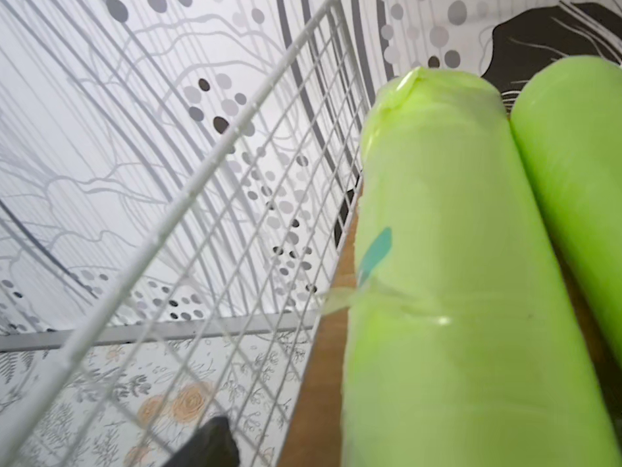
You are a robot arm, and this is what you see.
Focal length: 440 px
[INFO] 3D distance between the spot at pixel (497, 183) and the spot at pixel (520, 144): 1.3 inches.
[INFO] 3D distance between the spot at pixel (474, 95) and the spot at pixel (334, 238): 12.4 inches.
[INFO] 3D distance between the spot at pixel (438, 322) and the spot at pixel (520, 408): 0.8 inches.
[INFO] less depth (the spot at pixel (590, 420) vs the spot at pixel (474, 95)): The spot at pixel (590, 420).
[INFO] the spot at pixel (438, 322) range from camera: 3.5 inches.
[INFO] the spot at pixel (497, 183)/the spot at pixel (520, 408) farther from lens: The spot at pixel (497, 183).
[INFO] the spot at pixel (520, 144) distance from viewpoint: 5.3 inches.
